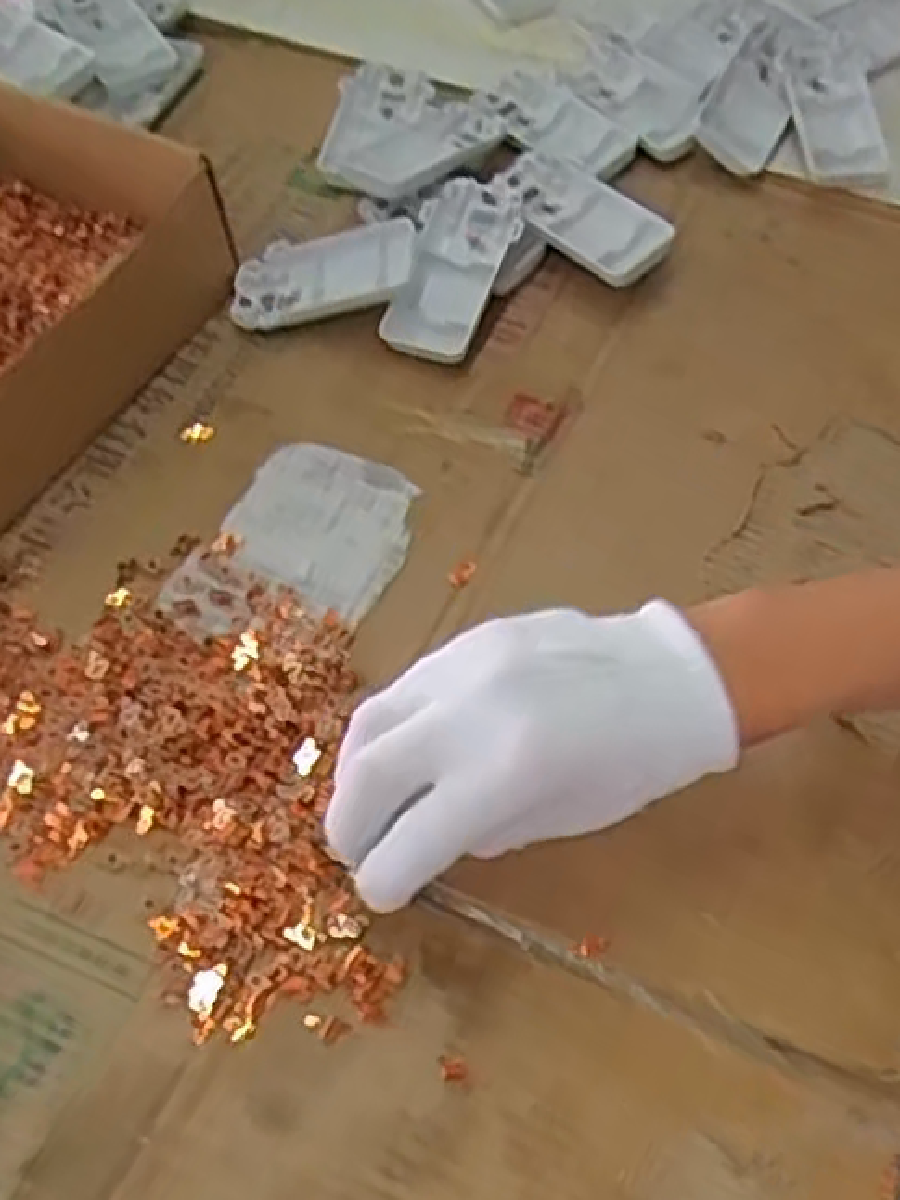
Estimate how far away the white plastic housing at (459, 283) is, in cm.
55.8
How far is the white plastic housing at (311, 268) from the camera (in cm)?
56.5
